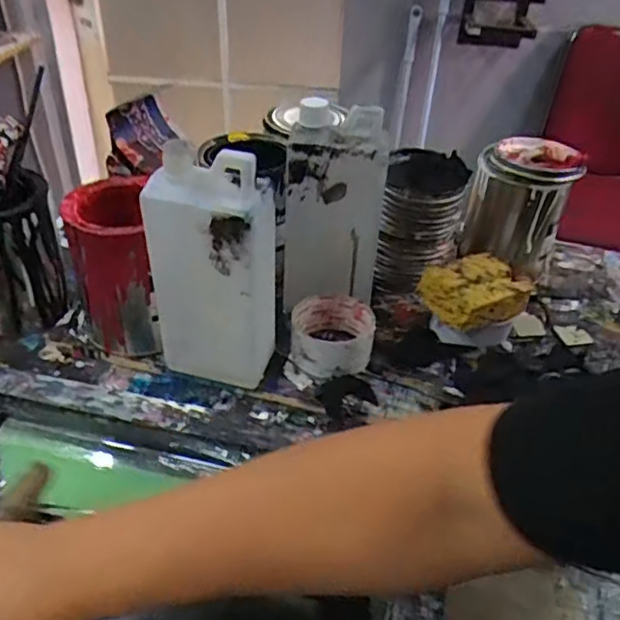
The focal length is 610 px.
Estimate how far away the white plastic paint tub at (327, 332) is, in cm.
60.5
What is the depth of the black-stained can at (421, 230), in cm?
69.6
